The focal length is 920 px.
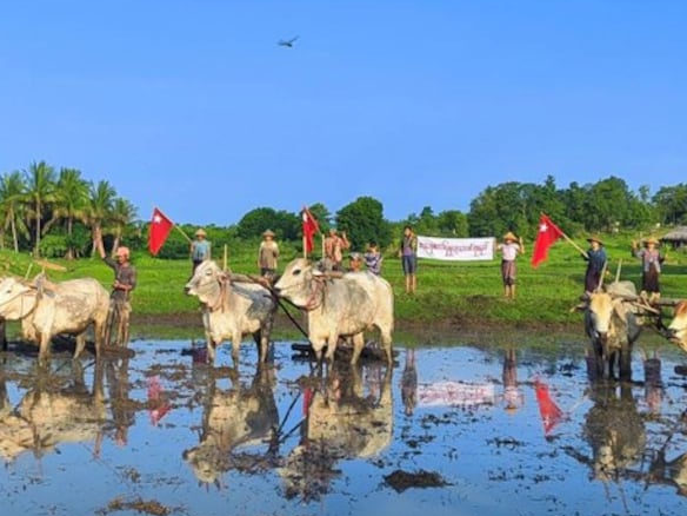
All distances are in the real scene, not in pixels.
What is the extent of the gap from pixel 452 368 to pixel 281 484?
904 centimetres

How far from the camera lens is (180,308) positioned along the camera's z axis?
27229 millimetres

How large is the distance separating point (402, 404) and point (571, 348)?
28.5 feet

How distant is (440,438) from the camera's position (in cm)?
1119

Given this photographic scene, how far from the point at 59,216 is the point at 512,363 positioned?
56.9 metres

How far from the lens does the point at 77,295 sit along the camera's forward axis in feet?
55.1

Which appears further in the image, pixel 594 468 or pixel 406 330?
pixel 406 330

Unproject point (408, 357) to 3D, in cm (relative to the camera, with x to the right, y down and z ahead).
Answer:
(135, 206, 1894)

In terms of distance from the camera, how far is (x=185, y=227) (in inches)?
3031

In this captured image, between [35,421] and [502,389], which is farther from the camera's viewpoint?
[502,389]

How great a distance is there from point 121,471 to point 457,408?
553 cm

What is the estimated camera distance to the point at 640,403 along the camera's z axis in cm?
1358

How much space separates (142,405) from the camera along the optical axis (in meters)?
12.8

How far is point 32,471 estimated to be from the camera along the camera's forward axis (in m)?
9.35

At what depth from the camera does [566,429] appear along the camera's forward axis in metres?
11.8

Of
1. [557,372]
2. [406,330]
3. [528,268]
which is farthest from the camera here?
[528,268]

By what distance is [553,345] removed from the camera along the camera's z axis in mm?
21507

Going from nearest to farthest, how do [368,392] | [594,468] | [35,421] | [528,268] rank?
1. [594,468]
2. [35,421]
3. [368,392]
4. [528,268]

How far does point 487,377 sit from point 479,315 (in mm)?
9662

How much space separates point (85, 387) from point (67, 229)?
2307 inches

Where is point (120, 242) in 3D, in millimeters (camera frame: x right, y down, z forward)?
(-16987, -1211, 70272)

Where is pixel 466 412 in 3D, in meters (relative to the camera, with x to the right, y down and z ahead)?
(1.75, 2.20, 12.96)

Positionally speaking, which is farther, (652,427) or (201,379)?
(201,379)
